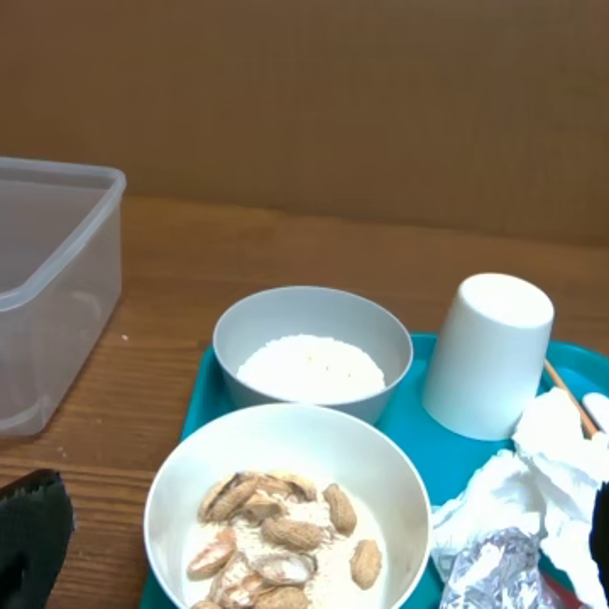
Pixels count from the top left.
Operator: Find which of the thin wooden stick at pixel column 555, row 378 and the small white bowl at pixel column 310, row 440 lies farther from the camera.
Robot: the thin wooden stick
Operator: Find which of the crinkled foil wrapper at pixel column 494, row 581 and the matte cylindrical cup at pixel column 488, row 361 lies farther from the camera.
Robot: the matte cylindrical cup
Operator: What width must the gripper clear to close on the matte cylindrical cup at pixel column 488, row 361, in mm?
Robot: 63 millimetres
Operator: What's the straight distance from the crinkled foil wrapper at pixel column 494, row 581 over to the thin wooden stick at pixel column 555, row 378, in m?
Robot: 0.178 metres
